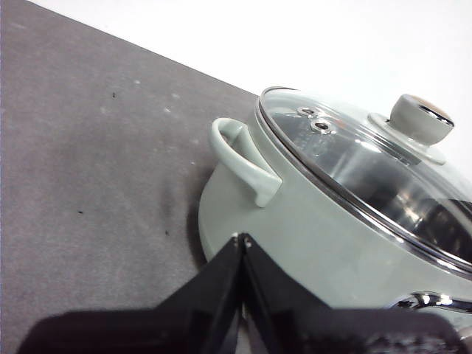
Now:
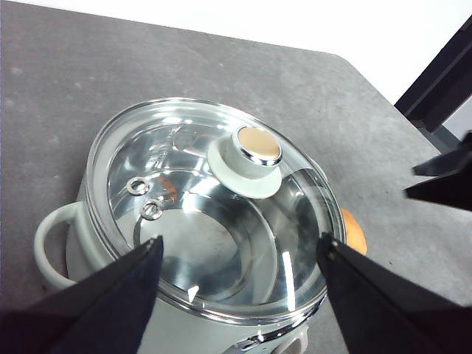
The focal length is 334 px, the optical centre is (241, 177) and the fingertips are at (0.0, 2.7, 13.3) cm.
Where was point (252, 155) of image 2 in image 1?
[429, 109]
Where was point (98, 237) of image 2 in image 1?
[270, 143]
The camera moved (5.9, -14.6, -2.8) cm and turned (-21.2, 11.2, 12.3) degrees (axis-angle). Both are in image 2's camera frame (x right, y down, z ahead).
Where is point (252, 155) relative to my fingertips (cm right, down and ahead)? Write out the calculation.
Match in image 1: (429, 109)
Lens distortion: small
Corrected for the turn = (429, 109) rotated by (21.2, -11.2, -12.3) degrees = (342, -61)
Parallax in y = -61 - 155 = -216 px
Pixels from centre = -61 - 177 = -238 px
Depth = (focal length * move down - pixels from centre * move ahead) / parallax = (334 * (-14.6) - (-238) * (-2.8)) / (-216) = (-4876.4 - 666.4) / (-216) = -5542.8 / (-216) = 25.7 cm
Right of the camera = (x - centre x) * depth / focal length = (252 - 241) * 25.7 / 334 = 0.8 cm
Down from the camera = (y - centre y) * depth / focal length = (155 - 177) * 25.7 / 334 = -1.7 cm
From the fingertips = (right, down, depth) - fingertips = (0.8, -1.7, 25.7) - (0.0, 2.7, 13.3) = (0.8, -4.4, 12.4) cm
Between the fingers? no
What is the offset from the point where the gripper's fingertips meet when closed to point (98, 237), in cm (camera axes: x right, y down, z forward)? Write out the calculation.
Match in image 1: (270, 143)
Lens distortion: small
Corrected for the turn = (270, 143) rotated by (21.2, -11.2, -12.3) degrees = (180, 8)
Parallax in y = 8 - 237 = -229 px
Pixels from centre = 8 - 177 = -169 px
Depth = (focal length * move down - pixels from centre * move ahead) / parallax = (334 * (-14.6) - (-169) * (-2.8)) / (-229) = (-4876.4 - 473.2) / (-229) = -5349.6 / (-229) = 23.4 cm
Right of the camera = (x - centre x) * depth / focal length = (98 - 241) * 23.4 / 334 = -10.0 cm
Down from the camera = (y - centre y) * depth / focal length = (237 - 177) * 23.4 / 334 = 4.2 cm
From the fingertips = (right, down, depth) - fingertips = (-10.0, 4.2, 23.4) - (0.0, 2.7, 13.3) = (-10.0, 1.5, 10.1) cm
Between the fingers? no
